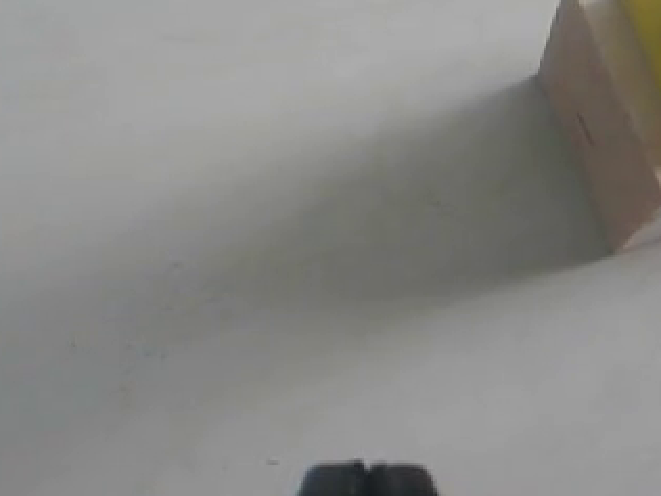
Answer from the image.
Prompt: i need the depth for point 145,268
Response: 40.1 cm

Prompt: quick q: point 306,124 under 100 cm from the cam? True or false?
Response: true

Prompt: What's the distance from my viewpoint to point 400,1?
Response: 42.0 cm

Prompt: Camera distance of point 542,402?
Response: 37.7 cm

Prompt: Find the depth of point 291,289.
Response: 39.4 cm

Prompt: how far away is point 220,222 from the camera in this shot
Response: 40.3 cm

Prompt: Please tell me the depth of point 224,279 as seen from the camera.
Response: 39.7 cm

